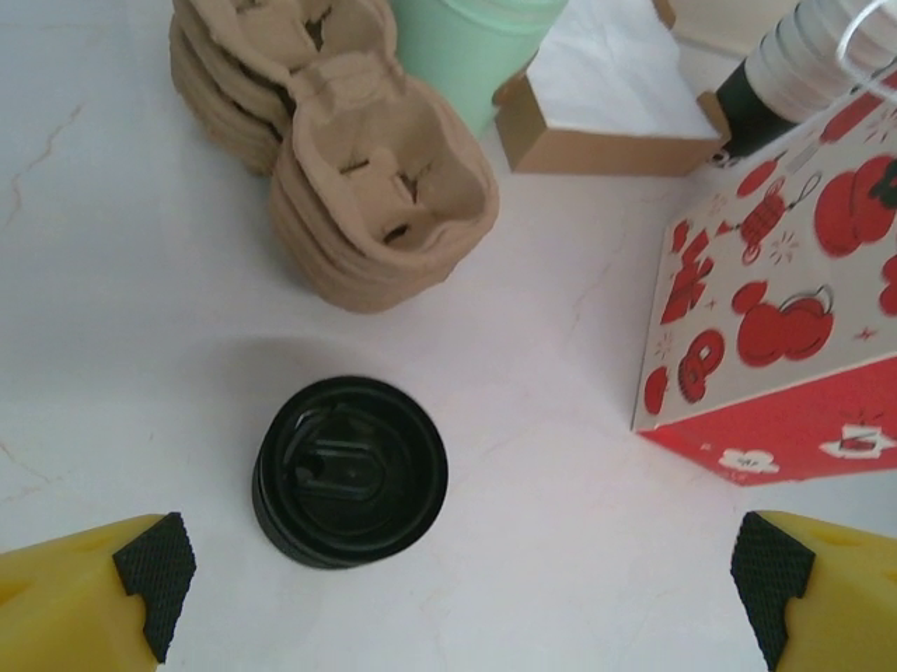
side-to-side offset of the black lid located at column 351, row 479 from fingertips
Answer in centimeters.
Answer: About 5.3 centimeters to the left.
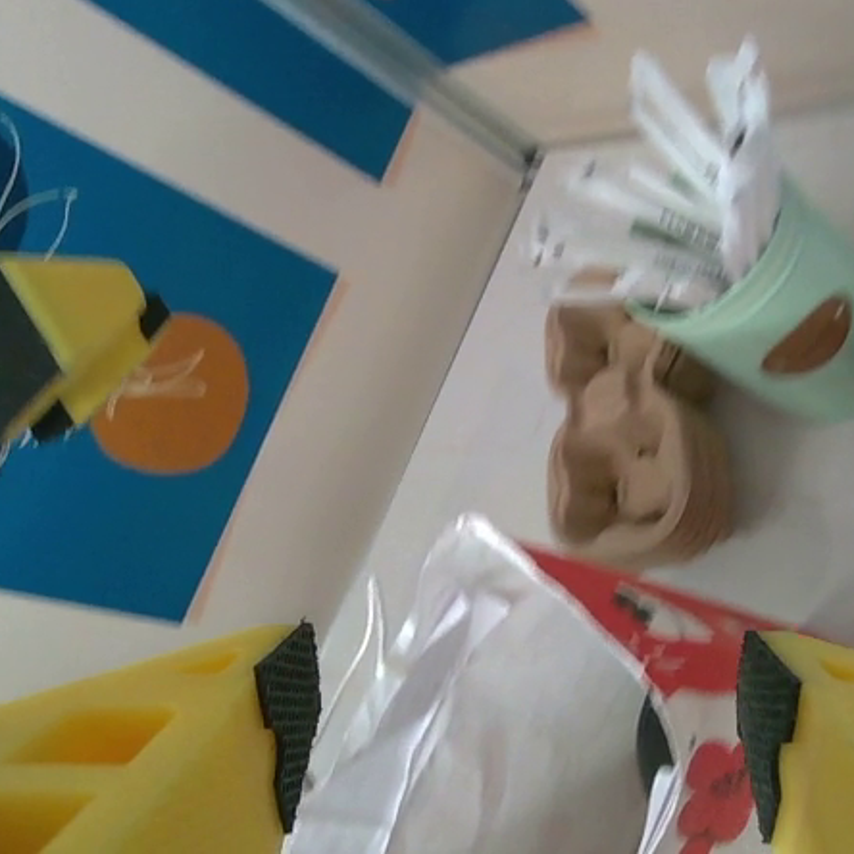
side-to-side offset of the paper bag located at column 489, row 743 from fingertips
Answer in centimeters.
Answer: About 1.6 centimeters to the left.
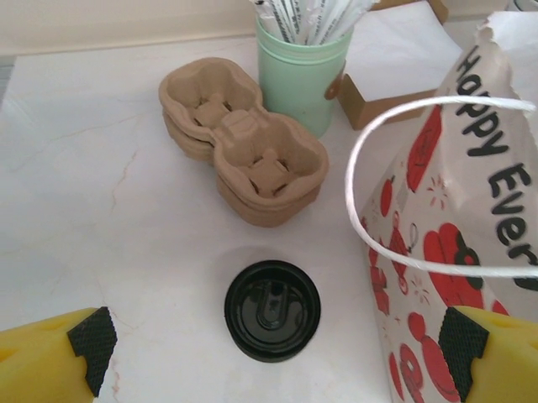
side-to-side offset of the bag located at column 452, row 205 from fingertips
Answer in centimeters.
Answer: About 9.9 centimeters to the right.
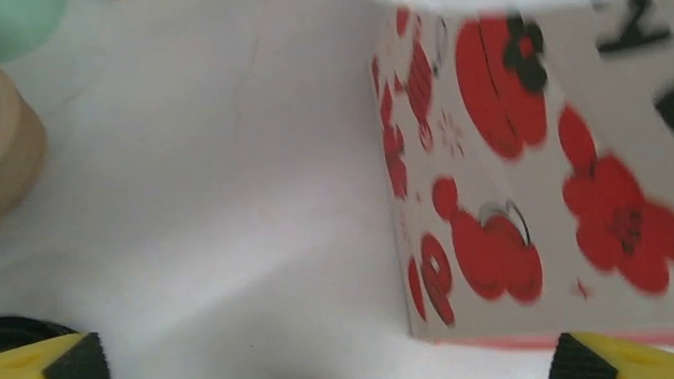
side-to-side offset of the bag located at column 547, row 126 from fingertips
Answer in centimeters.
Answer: About 7.0 centimeters to the right.
